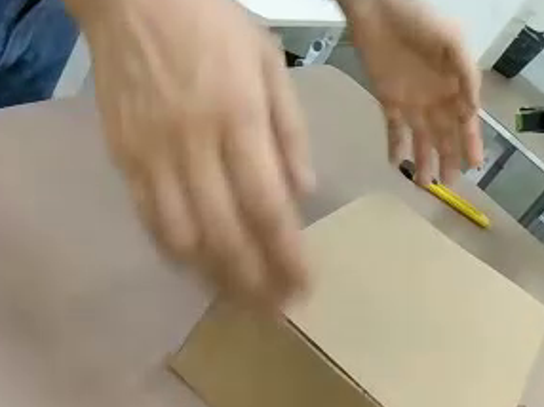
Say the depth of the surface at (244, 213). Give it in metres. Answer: Somewhere near 0.310 m.
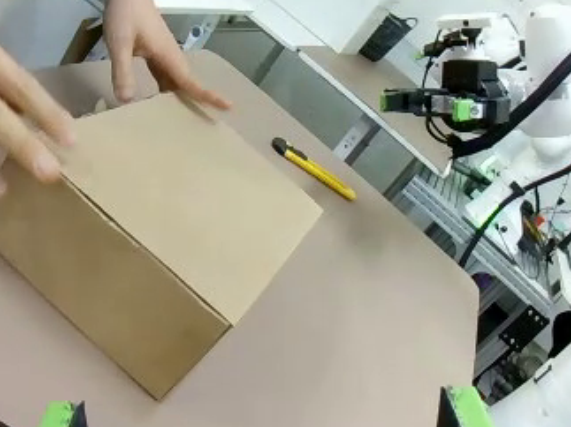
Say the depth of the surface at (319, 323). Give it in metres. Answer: Somewhere near 0.611 m.
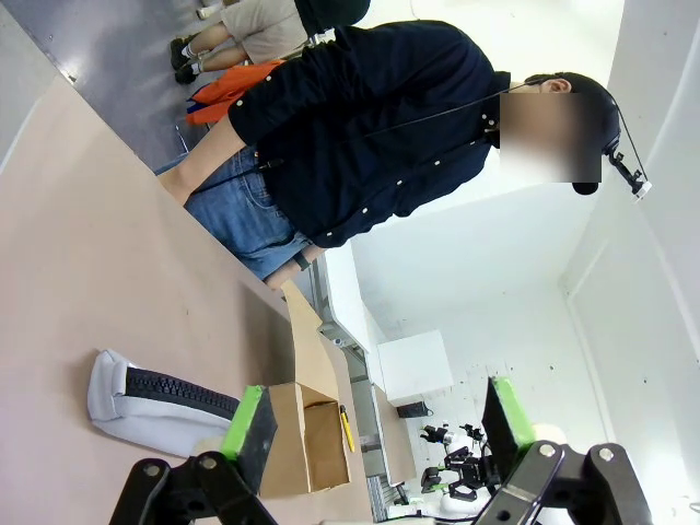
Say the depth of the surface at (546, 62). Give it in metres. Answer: Somewhere near 2.283 m.
